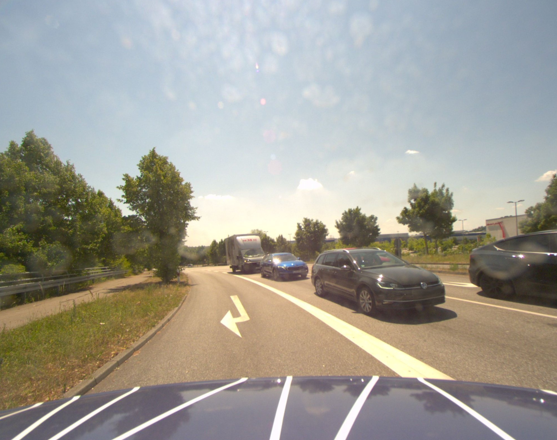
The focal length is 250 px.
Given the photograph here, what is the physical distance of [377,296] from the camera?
5.13 m

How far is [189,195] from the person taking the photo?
667 inches

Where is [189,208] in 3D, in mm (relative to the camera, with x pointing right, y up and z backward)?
(-5682, 655, -16930)

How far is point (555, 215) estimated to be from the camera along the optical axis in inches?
869

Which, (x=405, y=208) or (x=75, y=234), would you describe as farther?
(x=405, y=208)

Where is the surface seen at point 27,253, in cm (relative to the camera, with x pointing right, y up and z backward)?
(-1016, -142, -1076)

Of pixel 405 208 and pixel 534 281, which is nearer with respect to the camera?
pixel 534 281

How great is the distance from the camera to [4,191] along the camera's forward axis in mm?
11675

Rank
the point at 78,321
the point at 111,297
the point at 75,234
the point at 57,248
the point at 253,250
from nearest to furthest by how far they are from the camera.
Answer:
the point at 78,321
the point at 111,297
the point at 57,248
the point at 75,234
the point at 253,250

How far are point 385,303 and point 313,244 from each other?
44.5 metres

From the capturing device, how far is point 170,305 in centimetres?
825

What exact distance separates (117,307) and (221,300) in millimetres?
3180

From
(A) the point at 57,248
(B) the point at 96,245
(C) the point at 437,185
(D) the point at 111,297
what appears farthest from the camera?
(C) the point at 437,185

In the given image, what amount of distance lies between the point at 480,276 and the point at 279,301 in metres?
5.70

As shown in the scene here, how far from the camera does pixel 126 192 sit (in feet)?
50.6

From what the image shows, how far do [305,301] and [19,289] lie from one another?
418 inches

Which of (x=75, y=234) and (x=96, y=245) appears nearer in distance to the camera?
(x=75, y=234)

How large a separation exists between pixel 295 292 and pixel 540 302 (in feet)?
23.0

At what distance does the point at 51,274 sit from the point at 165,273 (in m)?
5.35

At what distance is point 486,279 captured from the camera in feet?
19.8

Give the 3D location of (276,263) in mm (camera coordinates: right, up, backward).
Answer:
(-42, -2427, -13759)

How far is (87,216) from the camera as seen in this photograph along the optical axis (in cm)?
1555

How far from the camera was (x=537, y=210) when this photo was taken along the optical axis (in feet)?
94.4
